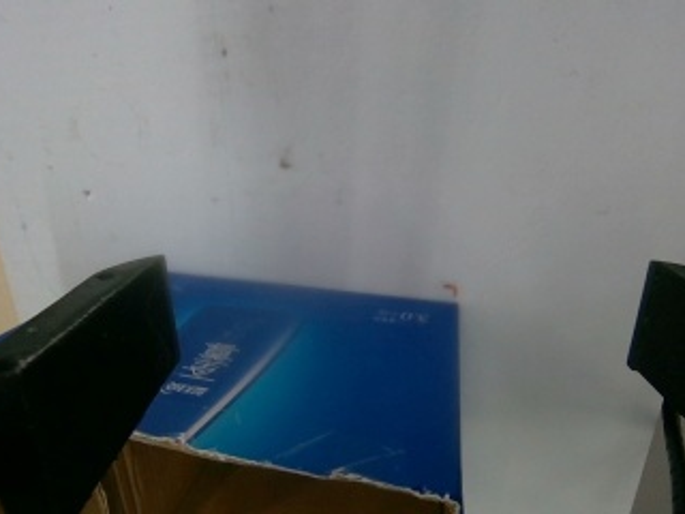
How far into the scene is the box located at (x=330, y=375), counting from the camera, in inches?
From where the picture was taken, the box located at (x=330, y=375) is about 9.1 in away.
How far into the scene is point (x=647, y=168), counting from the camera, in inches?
From where the picture was taken, point (x=647, y=168) is about 10.1 in away.
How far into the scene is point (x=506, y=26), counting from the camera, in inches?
From where the picture was taken, point (x=506, y=26) is about 9.8 in away.
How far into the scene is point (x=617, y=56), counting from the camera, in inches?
From where the picture was taken, point (x=617, y=56) is about 9.5 in away.
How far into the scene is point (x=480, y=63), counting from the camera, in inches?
From where the picture was taken, point (x=480, y=63) is about 10.1 in away.
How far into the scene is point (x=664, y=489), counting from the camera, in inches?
From where the picture was taken, point (x=664, y=489) is about 12.8 in away.
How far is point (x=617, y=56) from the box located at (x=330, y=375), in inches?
The Euclidean distance from point (x=617, y=56) to the box located at (x=330, y=375) measures 8.9 in.
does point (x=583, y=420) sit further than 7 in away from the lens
Yes.
